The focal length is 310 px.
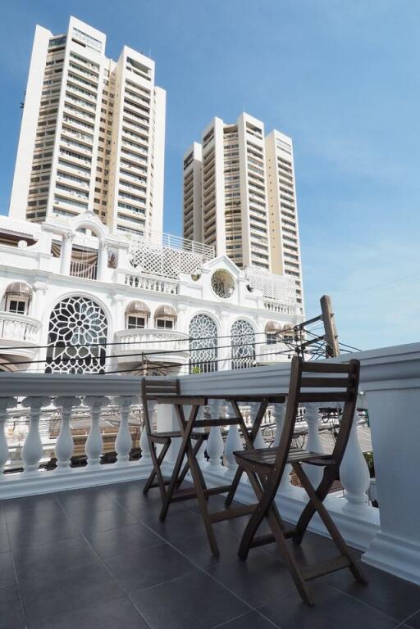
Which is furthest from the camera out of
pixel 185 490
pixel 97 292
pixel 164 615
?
pixel 97 292

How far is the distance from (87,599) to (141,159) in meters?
44.5

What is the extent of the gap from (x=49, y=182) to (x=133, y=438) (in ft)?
109

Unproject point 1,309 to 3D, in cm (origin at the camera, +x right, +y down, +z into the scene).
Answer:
(-846, -22, 1240)

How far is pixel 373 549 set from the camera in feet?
4.51

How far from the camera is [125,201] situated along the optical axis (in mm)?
37062

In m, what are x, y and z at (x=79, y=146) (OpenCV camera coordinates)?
(-15.56, -20.17, 36.59)

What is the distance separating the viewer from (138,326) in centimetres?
1557

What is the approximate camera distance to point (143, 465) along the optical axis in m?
2.97

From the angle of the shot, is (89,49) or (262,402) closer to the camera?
(262,402)

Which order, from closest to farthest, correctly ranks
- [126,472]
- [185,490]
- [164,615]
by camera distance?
[164,615] < [185,490] < [126,472]

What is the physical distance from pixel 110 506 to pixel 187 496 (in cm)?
64

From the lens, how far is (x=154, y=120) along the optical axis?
41438mm

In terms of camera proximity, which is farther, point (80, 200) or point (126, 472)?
point (80, 200)

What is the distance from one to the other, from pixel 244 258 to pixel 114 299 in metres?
33.4

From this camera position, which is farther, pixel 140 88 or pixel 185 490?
pixel 140 88

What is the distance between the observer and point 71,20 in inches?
1496

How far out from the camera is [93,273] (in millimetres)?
15586

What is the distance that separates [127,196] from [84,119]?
10281 millimetres

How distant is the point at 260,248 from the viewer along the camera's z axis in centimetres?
4775

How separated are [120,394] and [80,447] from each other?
891 centimetres

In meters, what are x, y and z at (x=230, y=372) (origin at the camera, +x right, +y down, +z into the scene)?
(0.16, 0.44, 2.33)

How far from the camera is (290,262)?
50469 millimetres
